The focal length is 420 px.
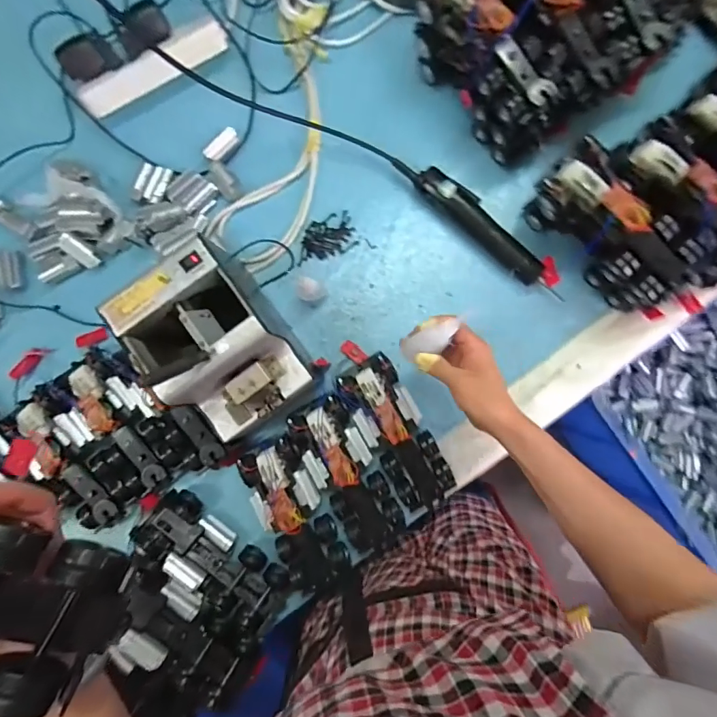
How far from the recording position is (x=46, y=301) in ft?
1.90

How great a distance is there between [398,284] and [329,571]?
0.37 meters

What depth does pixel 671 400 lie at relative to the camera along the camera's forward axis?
78.6 centimetres

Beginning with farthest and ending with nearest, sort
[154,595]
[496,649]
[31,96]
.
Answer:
[31,96], [154,595], [496,649]

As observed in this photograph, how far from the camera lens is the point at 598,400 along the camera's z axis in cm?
54.2

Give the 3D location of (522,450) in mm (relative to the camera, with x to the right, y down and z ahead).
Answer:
(158, 88, 388)

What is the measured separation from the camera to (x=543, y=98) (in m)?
0.45

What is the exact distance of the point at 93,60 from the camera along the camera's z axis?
1.774ft

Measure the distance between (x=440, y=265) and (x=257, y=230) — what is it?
0.24 meters

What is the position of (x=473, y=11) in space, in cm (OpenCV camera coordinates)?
(12.5, -37.4, 44.1)

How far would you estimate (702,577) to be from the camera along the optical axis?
0.31 meters

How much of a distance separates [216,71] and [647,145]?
0.53 meters

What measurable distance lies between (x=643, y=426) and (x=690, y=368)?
14.6 cm

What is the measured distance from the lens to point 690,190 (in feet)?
1.32

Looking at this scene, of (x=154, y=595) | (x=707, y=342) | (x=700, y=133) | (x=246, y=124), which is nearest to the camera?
(x=700, y=133)

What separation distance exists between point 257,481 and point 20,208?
1.630 ft

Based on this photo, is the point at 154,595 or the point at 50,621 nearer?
the point at 50,621

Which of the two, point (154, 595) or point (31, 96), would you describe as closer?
point (154, 595)

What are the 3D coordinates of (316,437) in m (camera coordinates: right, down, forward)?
(-0.049, 0.096, 0.514)

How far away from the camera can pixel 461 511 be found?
0.62m

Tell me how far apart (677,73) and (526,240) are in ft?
0.97

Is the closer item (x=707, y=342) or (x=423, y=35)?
(x=423, y=35)

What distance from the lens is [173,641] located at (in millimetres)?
479
